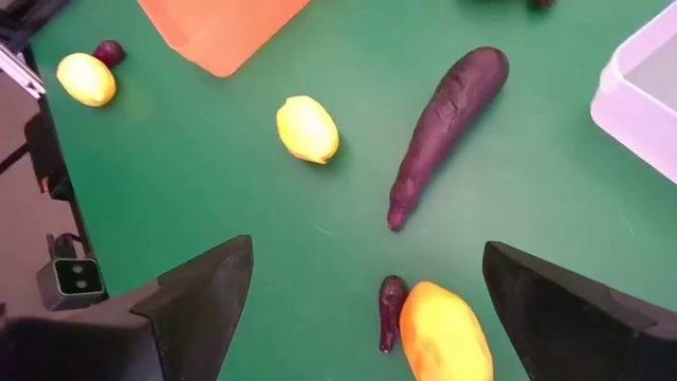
Rotate the picture so its right edge becomes the top. Is the yellow lemon-like fruit located at (307, 126) now below or above the eggplant located at (473, 80)? Below
To slide the eggplant located at (473, 80) away from the centre of the photo, which side of it should you push on, right or left? Left
